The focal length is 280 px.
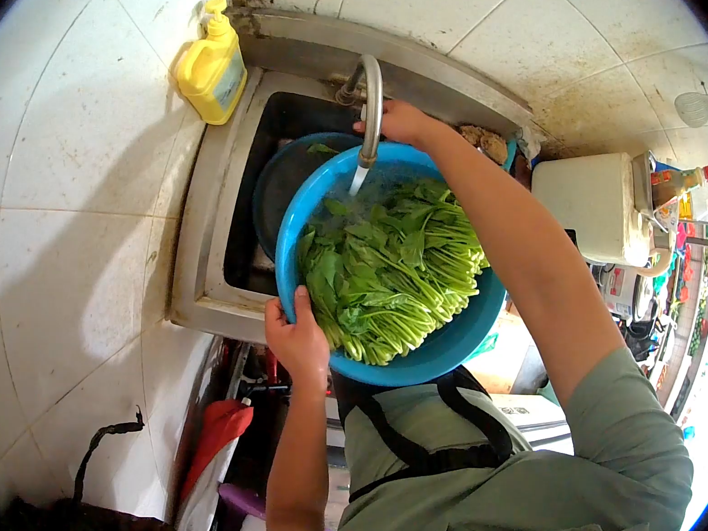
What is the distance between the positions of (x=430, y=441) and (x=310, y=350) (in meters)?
0.205

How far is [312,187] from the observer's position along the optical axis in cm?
40.4

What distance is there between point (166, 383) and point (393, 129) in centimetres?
69.2

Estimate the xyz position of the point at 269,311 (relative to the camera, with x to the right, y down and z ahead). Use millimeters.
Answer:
(-120, 65, 380)

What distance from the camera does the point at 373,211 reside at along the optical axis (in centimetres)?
45.2

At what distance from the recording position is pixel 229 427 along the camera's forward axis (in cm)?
66.6

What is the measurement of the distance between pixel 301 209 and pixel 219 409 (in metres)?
0.740

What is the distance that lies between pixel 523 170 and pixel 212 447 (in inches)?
44.62

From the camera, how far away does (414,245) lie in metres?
0.401

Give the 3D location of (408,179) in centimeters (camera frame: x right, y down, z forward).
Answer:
(9.3, -14.7, 45.9)

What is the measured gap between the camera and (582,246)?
45.3cm

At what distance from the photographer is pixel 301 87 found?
471 millimetres

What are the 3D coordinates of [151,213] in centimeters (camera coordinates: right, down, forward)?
(-31.0, -8.1, 34.1)

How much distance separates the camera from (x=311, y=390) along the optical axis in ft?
1.152

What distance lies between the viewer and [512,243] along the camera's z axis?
0.257m

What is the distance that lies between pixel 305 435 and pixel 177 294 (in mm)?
353

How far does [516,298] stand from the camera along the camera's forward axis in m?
0.265

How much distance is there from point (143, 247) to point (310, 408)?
34.6 centimetres
